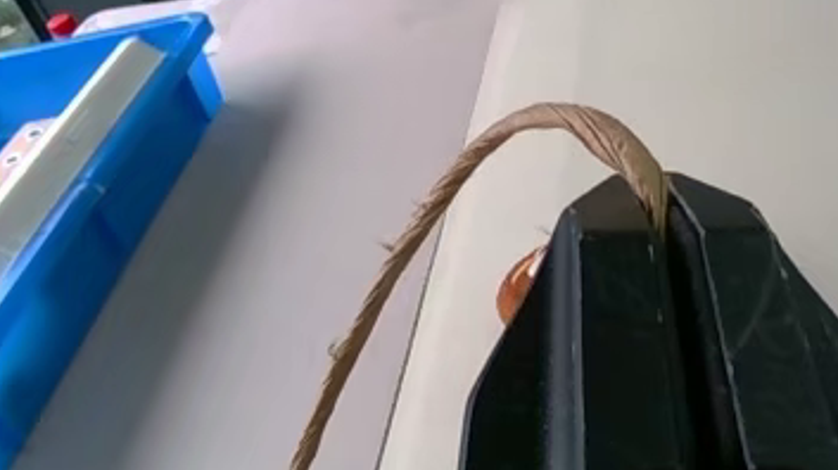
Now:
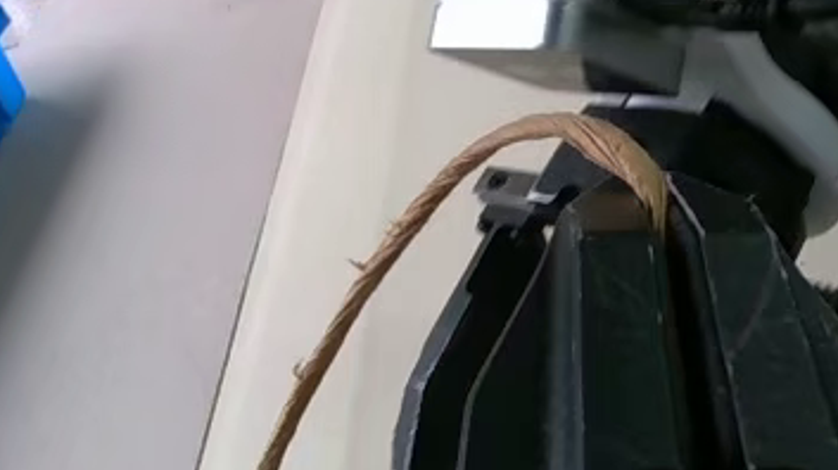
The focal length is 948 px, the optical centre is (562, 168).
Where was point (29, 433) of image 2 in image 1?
[226, 409]
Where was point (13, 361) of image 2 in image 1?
[211, 343]
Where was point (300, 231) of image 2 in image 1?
[476, 236]
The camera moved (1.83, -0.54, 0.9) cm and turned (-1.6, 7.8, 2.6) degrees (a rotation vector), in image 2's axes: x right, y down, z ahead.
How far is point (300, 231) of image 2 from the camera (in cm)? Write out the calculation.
Match in image 1: (476, 236)
Lens distortion: small
Corrected for the turn = (476, 236) rotated by (1.6, -7.8, -2.6) degrees = (346, 217)
Shift in x = 346 - 300 = 46 px
Pixels from centre = 346 - 562 = -216 px
Depth = (focal length * move right - pixels from centre * move ahead) / shift = (948 * 1.83 - (-216) * 0.9) / 46 = (1734.84 - (-194.4)) / 46 = 1929.24 / 46 = 41.9 cm
